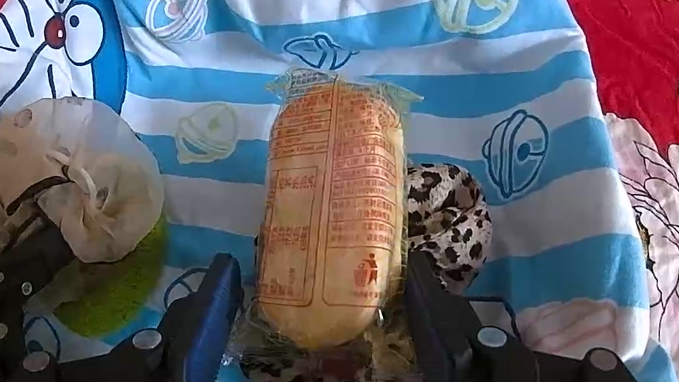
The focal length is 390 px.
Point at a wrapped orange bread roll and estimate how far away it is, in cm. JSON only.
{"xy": [332, 199], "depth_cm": 10.4}
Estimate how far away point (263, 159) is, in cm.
17.6
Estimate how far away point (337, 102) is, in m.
0.119
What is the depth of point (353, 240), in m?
0.097
